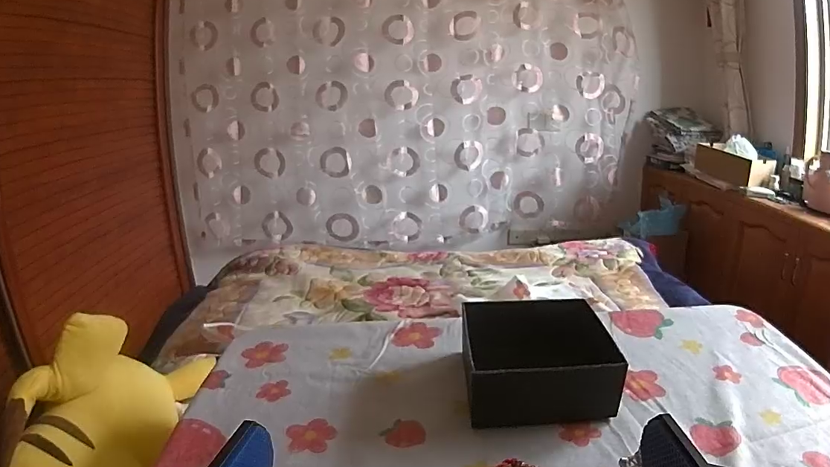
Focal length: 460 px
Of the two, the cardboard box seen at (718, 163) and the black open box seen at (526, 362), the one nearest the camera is the black open box.
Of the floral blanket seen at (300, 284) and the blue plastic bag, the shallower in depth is the floral blanket.
